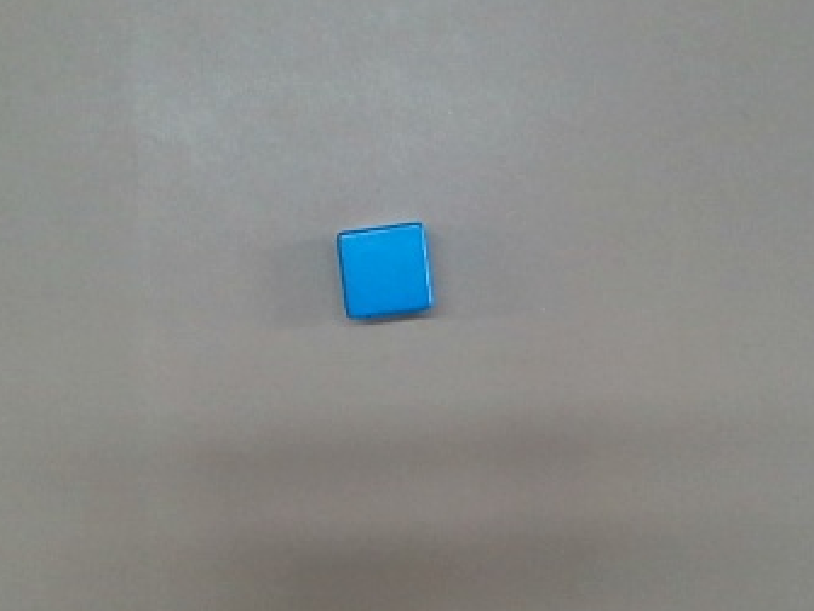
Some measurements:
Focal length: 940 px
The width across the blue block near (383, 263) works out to 5 cm.
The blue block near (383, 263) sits 53 cm from the camera.
